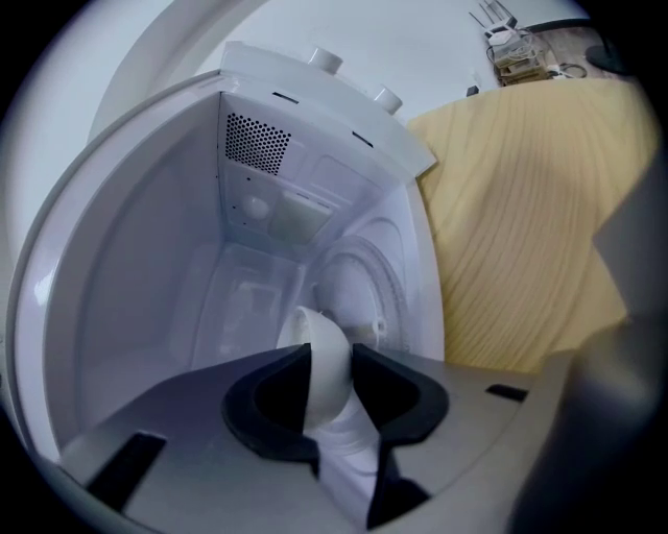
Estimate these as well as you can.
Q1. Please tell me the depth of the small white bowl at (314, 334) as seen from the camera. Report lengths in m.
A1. Maybe 0.101 m.

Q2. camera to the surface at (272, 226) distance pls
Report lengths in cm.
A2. I'd estimate 22.1 cm.

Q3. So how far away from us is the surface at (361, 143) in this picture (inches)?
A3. The camera is 4.9 in from the surface at (361, 143).

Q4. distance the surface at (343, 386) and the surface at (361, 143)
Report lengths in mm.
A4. I'd say 199 mm.

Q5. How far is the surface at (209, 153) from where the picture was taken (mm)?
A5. Its depth is about 104 mm.

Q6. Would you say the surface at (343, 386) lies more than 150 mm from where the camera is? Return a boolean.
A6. False

